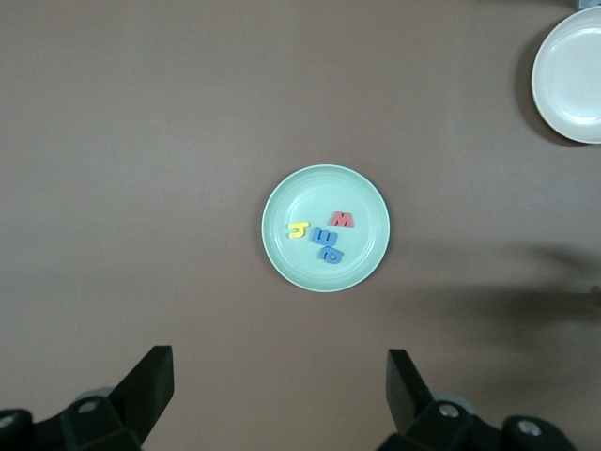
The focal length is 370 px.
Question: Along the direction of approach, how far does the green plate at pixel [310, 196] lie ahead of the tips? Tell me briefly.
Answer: The green plate at pixel [310, 196]: 0.430 m.

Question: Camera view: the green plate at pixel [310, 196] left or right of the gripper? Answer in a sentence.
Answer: That's right.

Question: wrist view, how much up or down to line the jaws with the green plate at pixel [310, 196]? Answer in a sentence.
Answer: I'd say 0.077 m up.

